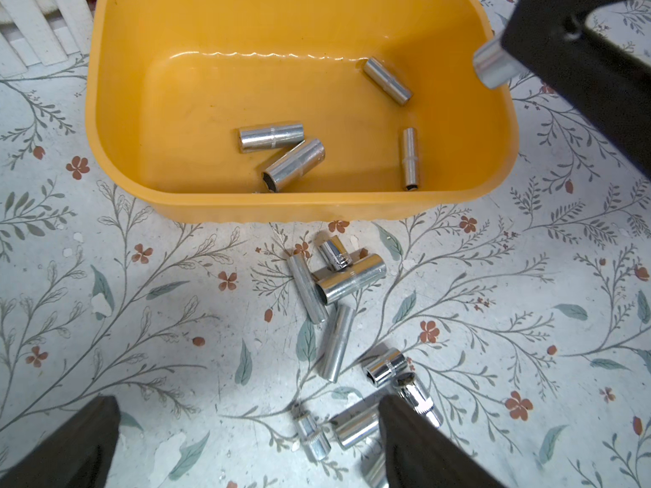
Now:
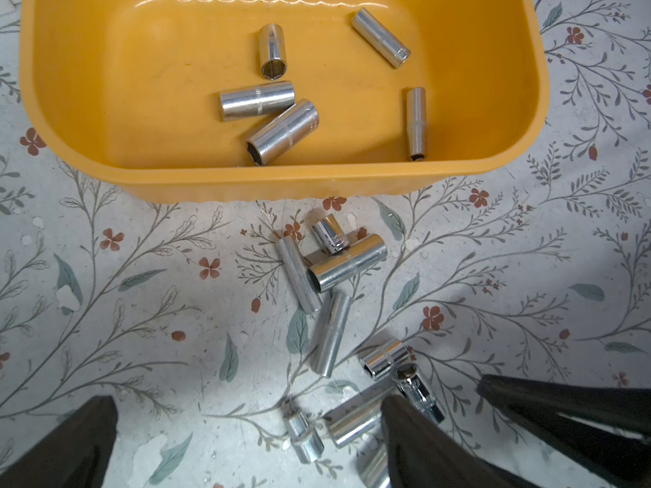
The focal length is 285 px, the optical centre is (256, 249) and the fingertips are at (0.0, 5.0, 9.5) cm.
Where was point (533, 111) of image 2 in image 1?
[506, 148]
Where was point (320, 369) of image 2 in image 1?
[326, 375]
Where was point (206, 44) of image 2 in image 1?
[228, 90]
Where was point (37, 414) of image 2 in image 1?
[69, 410]
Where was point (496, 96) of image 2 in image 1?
[477, 137]
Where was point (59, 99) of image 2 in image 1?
[110, 134]
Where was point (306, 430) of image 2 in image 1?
[314, 430]
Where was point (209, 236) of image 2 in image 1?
[227, 252]
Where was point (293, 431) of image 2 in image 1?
[302, 431]
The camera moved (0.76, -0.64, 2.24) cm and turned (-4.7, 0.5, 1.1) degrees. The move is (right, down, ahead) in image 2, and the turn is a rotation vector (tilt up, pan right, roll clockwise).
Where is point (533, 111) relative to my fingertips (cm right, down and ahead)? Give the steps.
In image 1: (506, 148)
Lens distortion: small
Without the rotation = (506, 148) rotated by (4.7, -0.5, -1.1) degrees = (508, 117)
Parallax in x = 508 - 533 = -25 px
Pixels from centre = 508 - 256 = 252 px
Depth = (focal length × move right - pixels from centre × move ahead) / parallax = (285 × 0.76 - 252 × 2.24) / (-25) = (216.6 - 564.48) / (-25) = -347.88 / (-25) = 13.9 cm
Right of the camera ≈ 13.6 cm
Down from the camera ≈ -6.4 cm
From the fingertips = (right, down, depth) - fingertips = (13.6, -6.4, 13.9) - (0.0, 5.0, 9.5) = (13.6, -11.4, 4.4) cm
Would closing now pinch that exact spot? no
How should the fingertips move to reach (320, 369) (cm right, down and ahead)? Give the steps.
In image 1: (326, 375)
Lens distortion: small
Without the rotation = (326, 375) rotated by (4.7, -0.5, -1.1) degrees = (323, 346)
Parallax in y = 346 - 369 = -23 px
Pixels from centre = 346 - 249 = 97 px
Depth = (focal length × move down - pixels from centre × move ahead) / parallax = (285 × (-0.64) - 97 × 2.24) / (-23) = (-182.4 - 217.28) / (-23) = -399.68 / (-23) = 17.4 cm
Right of the camera ≈ 3.9 cm
Down from the camera ≈ 6.8 cm
From the fingertips = (right, down, depth) - fingertips = (3.9, 6.8, 17.4) - (0.0, 5.0, 9.5) = (3.9, 1.8, 7.9) cm
Would closing now pinch that exact spot? no
